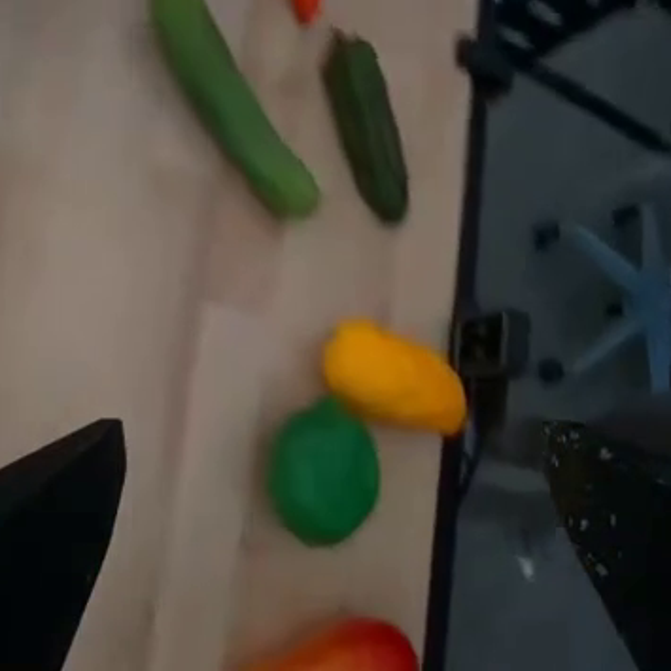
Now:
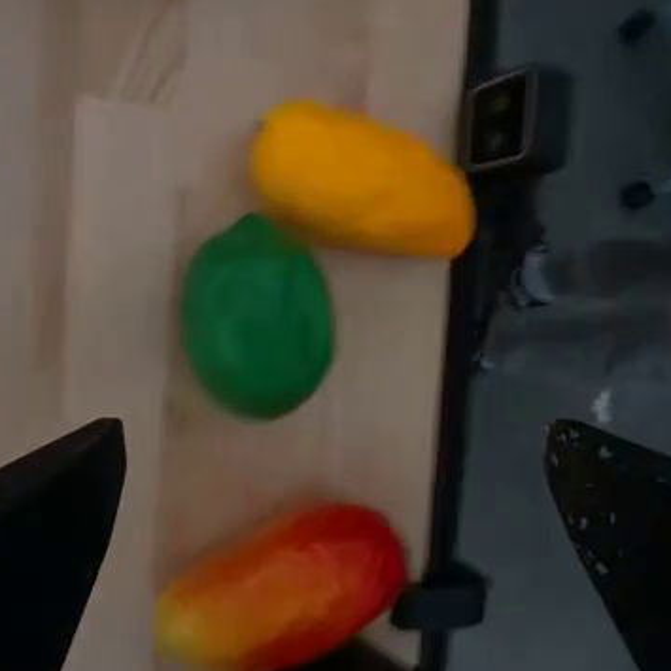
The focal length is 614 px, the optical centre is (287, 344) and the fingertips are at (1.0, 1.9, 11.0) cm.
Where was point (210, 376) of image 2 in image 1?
[286, 511]
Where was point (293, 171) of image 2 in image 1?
[353, 368]
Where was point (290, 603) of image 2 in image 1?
out of view
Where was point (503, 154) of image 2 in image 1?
[484, 363]
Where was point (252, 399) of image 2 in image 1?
[315, 530]
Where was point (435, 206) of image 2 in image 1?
[441, 399]
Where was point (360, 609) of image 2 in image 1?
out of view
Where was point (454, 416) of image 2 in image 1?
[445, 556]
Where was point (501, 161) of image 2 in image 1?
[486, 371]
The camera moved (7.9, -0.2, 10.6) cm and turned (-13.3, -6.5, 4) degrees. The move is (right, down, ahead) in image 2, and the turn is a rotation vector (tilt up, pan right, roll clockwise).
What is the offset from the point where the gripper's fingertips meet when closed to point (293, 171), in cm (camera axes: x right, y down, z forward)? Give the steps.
Match in image 1: (353, 368)
Lens distortion: small
Corrected for the turn = (353, 368) rotated by (13.3, 6.5, -4) degrees = (423, 216)
Shift in x = 423 - 293 = 130 px
Pixels from centre = 423 - 287 = 136 px
Depth = (focal length * move right - pixels from centre * move ahead) / shift = (614 * 7.9 - 136 * 10.6) / 130 = (4850.6 - 1441.6) / 130 = 3409 / 130 = 26.2 cm
Right of the camera = (x - centre x) * depth / focal length = (293 - 287) * 26.2 / 614 = 0.3 cm
Down from the camera = (y - centre y) * depth / focal length = (171 - 344) * 26.2 / 614 = -7.4 cm
From the fingertips = (right, down, depth) - fingertips = (0.3, -7.4, 26.2) - (1.0, 1.9, 11.0) = (-0.7, -9.3, 15.2) cm
Would closing now pinch that exact spot? no
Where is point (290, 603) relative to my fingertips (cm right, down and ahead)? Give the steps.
Match in image 1: out of view, so can't triangulate
Depth by eye ~ 26.2 cm
Right of the camera = (x - centre x) * depth / focal length = (290 - 287) * 26.2 / 614 = 0.1 cm
Down from the camera = (y - centre y) * depth / focal length = (603 - 344) * 26.2 / 614 = 11.1 cm
From the fingertips = (right, down, depth) - fingertips = (0.1, 11.1, 26.2) - (1.0, 1.9, 11.0) = (-0.9, 9.2, 15.2) cm
Would closing now pinch that exact spot? no
